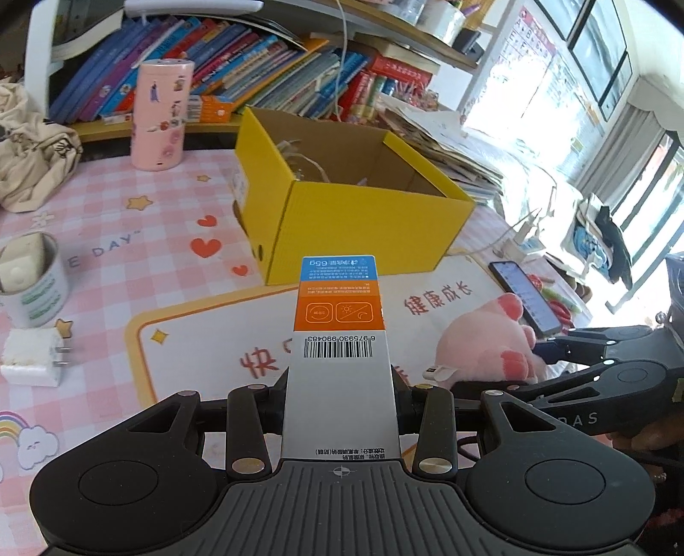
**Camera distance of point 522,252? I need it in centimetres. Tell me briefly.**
Approximately 56.4 cm.

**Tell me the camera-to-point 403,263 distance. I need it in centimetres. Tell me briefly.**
Estimated at 38.6 cm.

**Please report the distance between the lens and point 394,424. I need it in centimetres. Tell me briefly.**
It's roughly 9.0 cm from the lens.

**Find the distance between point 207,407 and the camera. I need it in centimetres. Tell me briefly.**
Close to 8.7 cm.

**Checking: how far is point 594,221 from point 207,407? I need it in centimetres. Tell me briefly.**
approx 337.7 cm

